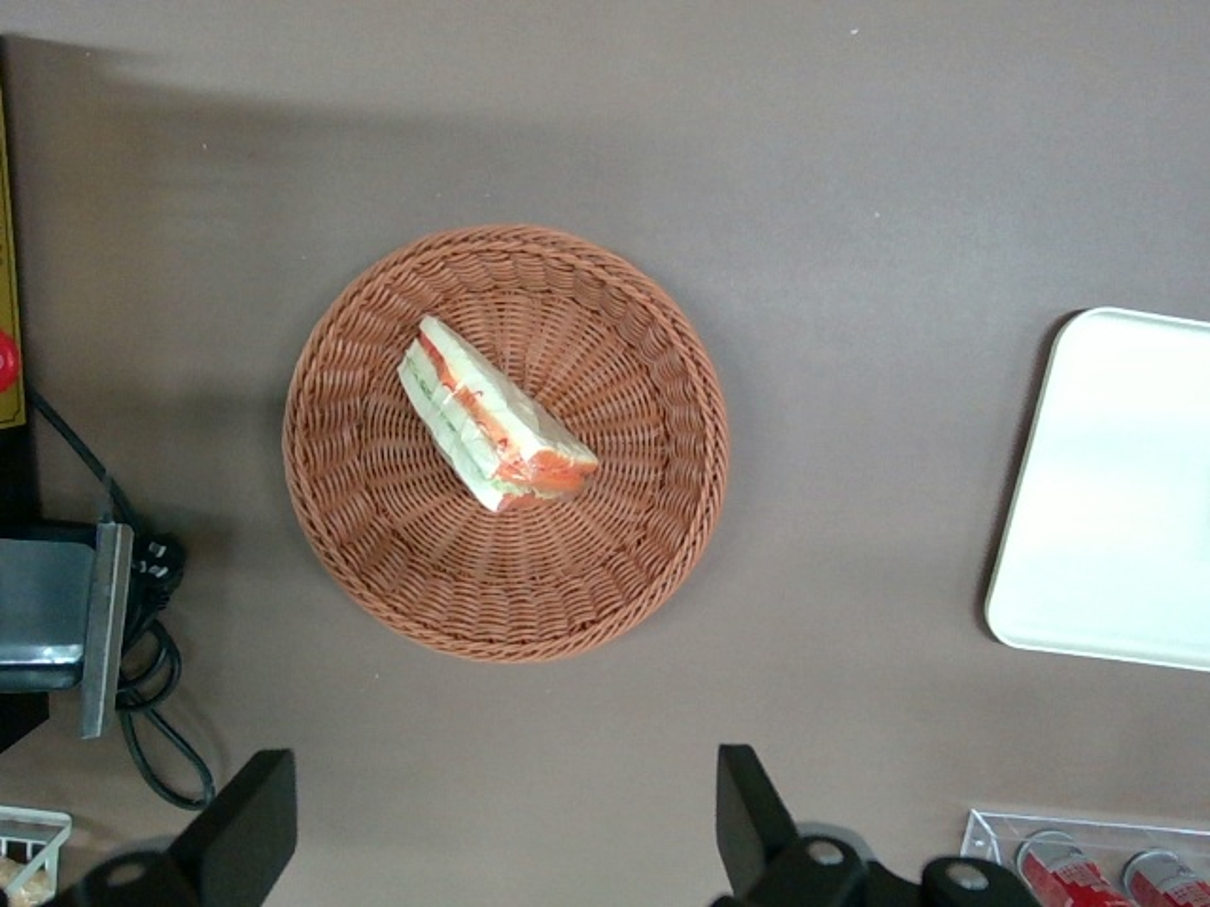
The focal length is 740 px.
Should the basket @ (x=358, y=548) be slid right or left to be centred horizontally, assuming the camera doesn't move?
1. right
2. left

1

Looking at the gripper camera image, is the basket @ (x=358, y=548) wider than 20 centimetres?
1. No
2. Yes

2

